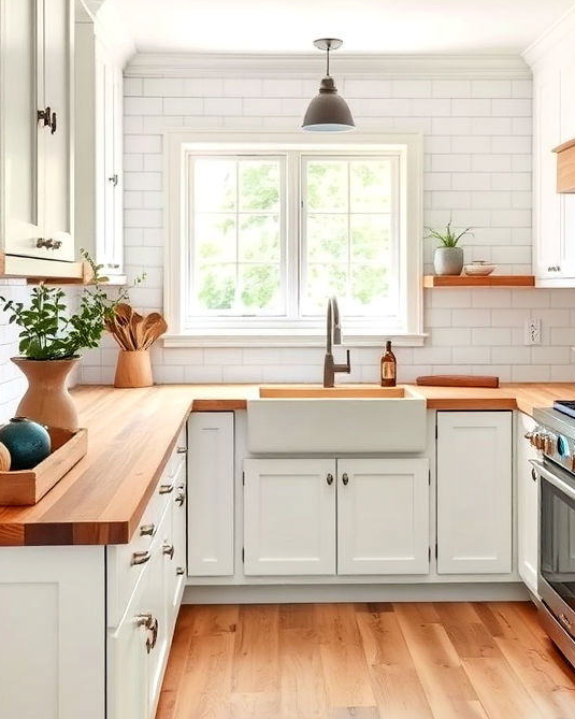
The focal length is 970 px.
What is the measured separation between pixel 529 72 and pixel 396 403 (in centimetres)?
186

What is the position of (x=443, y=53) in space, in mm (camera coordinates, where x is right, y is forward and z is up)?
(747, 4590, 1469)

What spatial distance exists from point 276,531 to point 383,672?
0.88 metres

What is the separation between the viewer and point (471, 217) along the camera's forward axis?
475 cm

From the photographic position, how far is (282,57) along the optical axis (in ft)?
15.2

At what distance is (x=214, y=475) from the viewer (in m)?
4.12

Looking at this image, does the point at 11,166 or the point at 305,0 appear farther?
the point at 305,0

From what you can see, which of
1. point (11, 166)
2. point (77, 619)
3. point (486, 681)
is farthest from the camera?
point (486, 681)

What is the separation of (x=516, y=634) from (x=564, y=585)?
0.51 meters

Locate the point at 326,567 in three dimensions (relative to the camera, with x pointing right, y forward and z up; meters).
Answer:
(0.17, 4.12, -0.89)

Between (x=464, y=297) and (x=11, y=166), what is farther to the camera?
(x=464, y=297)

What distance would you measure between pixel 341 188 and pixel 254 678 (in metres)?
2.49

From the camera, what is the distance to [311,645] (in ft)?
12.2

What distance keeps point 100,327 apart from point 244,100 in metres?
2.30

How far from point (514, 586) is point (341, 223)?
1.94m

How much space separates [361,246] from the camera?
4.87 metres

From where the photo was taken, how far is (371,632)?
3.85 meters

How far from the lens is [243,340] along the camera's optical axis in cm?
472

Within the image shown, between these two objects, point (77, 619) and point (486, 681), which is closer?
point (77, 619)

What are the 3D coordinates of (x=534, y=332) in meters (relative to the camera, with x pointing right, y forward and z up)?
(1.22, 4.72, 0.13)

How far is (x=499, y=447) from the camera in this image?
13.5 ft

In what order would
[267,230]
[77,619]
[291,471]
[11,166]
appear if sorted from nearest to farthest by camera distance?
[77,619] → [11,166] → [291,471] → [267,230]

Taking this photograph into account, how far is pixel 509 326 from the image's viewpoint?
4.75 metres
